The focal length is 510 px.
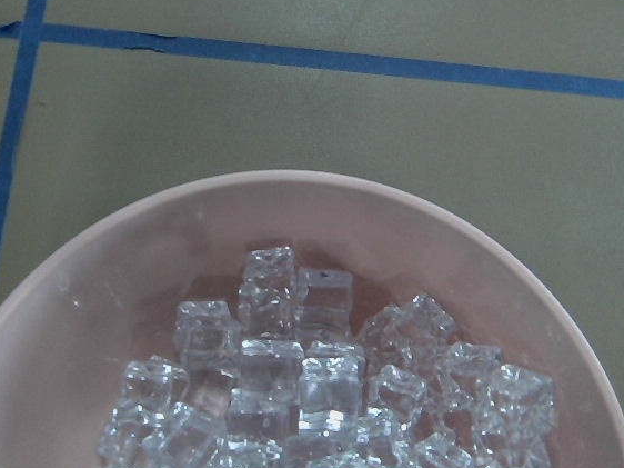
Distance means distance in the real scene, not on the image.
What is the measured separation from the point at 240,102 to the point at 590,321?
0.20 metres

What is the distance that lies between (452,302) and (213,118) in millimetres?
148

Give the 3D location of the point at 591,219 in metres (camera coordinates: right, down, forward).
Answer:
(0.141, -0.007, 0.264)

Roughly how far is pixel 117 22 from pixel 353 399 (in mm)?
218

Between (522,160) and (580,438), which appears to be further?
(522,160)

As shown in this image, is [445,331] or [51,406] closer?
[51,406]

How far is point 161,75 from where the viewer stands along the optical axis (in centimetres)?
26.0

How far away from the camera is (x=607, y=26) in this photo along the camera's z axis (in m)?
0.28

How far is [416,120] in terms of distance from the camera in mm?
265

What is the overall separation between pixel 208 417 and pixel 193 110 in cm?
14.9

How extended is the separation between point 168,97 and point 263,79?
49 millimetres

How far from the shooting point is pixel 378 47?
0.27 m

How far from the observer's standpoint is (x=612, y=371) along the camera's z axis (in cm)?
25.3

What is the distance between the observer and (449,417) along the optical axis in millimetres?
193

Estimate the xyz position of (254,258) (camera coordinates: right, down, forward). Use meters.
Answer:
(-0.023, 0.010, 0.201)

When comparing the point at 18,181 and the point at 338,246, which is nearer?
the point at 338,246

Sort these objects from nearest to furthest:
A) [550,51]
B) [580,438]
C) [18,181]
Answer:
[580,438] → [18,181] → [550,51]

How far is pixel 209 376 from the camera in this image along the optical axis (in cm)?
20.3

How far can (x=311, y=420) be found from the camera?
0.19m

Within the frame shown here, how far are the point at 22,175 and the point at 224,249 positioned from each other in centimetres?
13.0

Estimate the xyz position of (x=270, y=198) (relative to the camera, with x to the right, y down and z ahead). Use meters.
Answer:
(-0.013, -0.011, 0.163)

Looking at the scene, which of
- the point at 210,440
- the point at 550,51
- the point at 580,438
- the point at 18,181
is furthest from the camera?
the point at 550,51

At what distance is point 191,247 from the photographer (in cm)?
18.0
